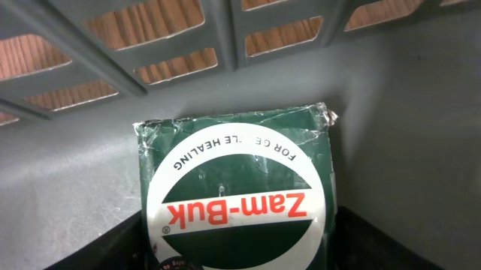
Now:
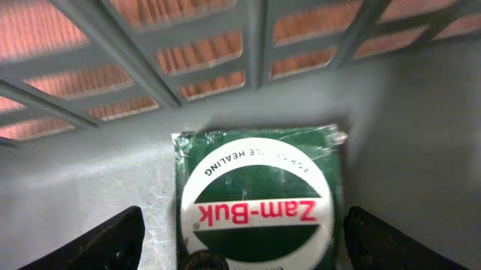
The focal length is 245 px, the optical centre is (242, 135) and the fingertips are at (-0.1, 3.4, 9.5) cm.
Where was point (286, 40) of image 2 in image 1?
[262, 5]
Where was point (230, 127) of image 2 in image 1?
[208, 114]
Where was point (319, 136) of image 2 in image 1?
[305, 117]
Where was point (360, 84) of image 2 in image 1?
[357, 61]
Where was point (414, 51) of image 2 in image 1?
[418, 22]
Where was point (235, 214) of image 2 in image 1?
[211, 213]
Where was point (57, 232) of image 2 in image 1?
[13, 242]
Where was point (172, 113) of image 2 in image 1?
[137, 101]
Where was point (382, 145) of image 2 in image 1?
[383, 130]
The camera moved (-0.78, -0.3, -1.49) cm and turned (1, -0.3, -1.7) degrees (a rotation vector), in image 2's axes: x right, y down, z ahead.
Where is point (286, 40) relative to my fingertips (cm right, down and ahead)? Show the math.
In image 1: (262, 5)
Lens distortion: small
With the camera's turn undone = (262, 5) rotated by (-1, 0.3, 1.7) degrees = (267, 11)
Shift in y = 11 - 40 = -29 px
Pixels from centre = 11 - 135 = -124 px
Depth = (focal length * move down - pixels from centre * move ahead) / shift = (245 * (-0.3) - (-124) * (-1.49)) / (-29) = (-73.5 - 184.76) / (-29) = -258.26 / (-29) = 8.9 cm
Right of the camera = (x - centre x) * depth / focal length = (286 - 242) * 8.9 / 245 = 1.6 cm
Down from the camera = (y - centre y) * depth / focal length = (40 - 135) * 8.9 / 245 = -3.5 cm
Offset = (right, down, depth) - fingertips = (1.6, -3.5, 8.9) - (-0.1, 3.4, 9.5) = (1.7, -6.9, -0.6) cm
Between the fingers? no
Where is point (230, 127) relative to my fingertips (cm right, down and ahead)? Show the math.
In image 1: (208, 114)
Lens distortion: small
With the camera's turn undone = (208, 114) rotated by (-1, 0.3, 1.7) degrees = (210, 117)
Shift in x = 210 - 230 = -20 px
Pixels from centre = 210 - 242 = -32 px
Depth = (focal length * move right - pixels from centre * move ahead) / shift = (245 * (-0.78) - (-32) * (-1.49)) / (-20) = (-191.1 - 47.68) / (-20) = -238.78 / (-20) = 11.9 cm
Right of the camera = (x - centre x) * depth / focal length = (230 - 242) * 11.9 / 245 = -0.6 cm
Down from the camera = (y - centre y) * depth / focal length = (127 - 135) * 11.9 / 245 = -0.4 cm
Offset = (right, down, depth) - fingertips = (-0.6, -0.4, 11.9) - (-0.1, 3.4, 9.5) = (-0.5, -3.8, 2.4) cm
Between the fingers? no
